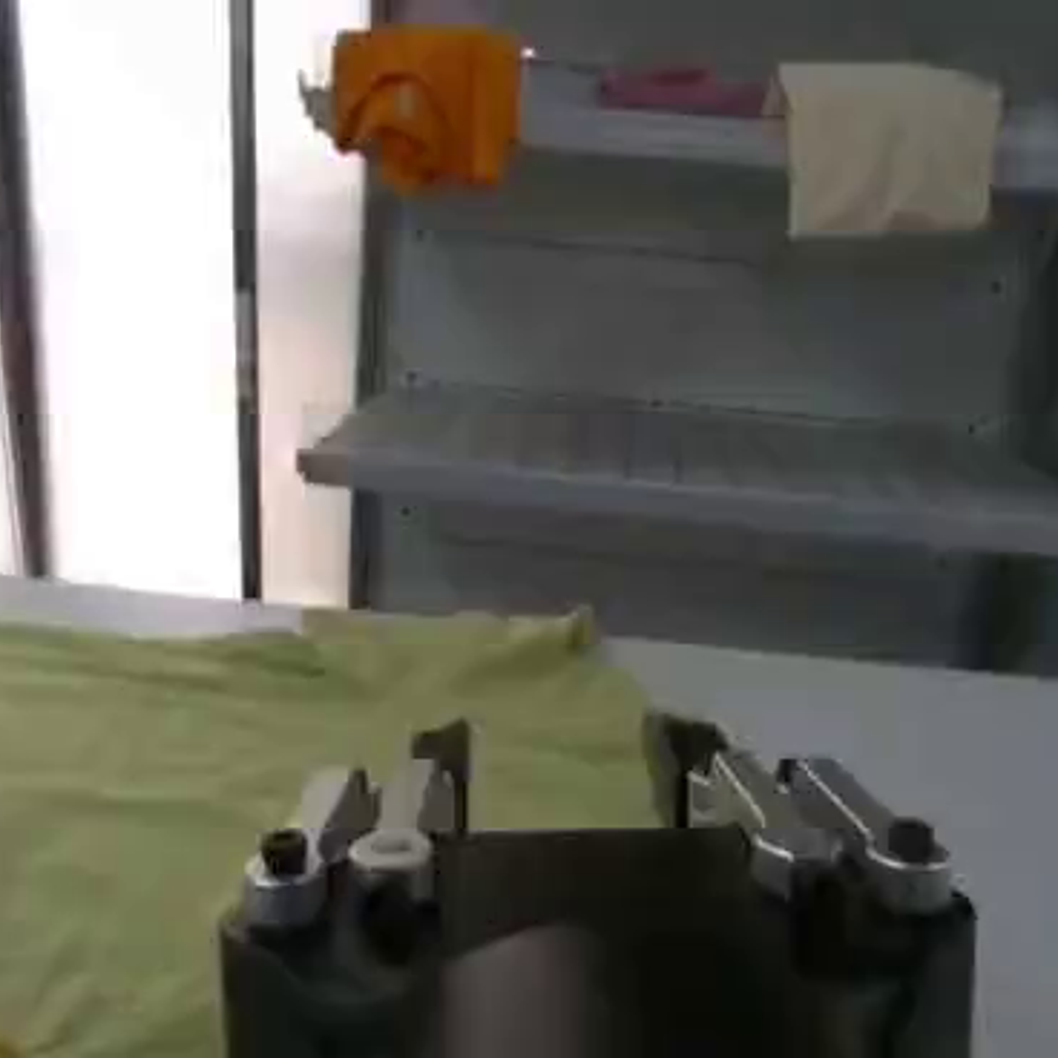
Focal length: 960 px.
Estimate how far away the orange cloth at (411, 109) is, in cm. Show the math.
Actual size ≈ 18.1 cm
Endpoints: (334, 109), (518, 109)
Size in the image = 518 - 334 = 184 px
Distance from the camera = focal length × actual size / size in the image = 960 × 18.1 / 184 = 94.4 cm
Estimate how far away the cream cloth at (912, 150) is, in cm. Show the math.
Actual size ≈ 19.3 cm
Endpoints: (789, 150), (993, 150)
Size in the image = 993 - 789 = 204 px
Distance from the camera = focal length × actual size / size in the image = 960 × 19.3 / 204 = 90.8 cm
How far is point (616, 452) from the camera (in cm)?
111.0
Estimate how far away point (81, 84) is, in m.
1.529
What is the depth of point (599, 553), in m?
1.426
